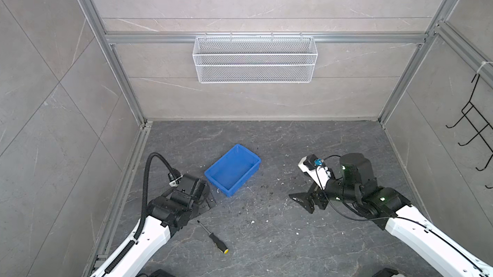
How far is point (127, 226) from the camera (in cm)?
89.8
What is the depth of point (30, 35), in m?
0.64
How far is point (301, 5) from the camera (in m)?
0.86
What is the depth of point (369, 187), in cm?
58.7
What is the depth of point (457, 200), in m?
0.85
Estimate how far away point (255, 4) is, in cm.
85.7
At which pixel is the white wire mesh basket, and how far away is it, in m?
(214, 63), 0.959 m
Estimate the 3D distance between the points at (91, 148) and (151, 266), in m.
0.46
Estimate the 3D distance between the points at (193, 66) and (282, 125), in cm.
51.6
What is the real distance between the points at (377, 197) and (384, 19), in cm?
69.4
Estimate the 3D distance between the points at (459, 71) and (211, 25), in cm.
84.4
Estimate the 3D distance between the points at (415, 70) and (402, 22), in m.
0.22
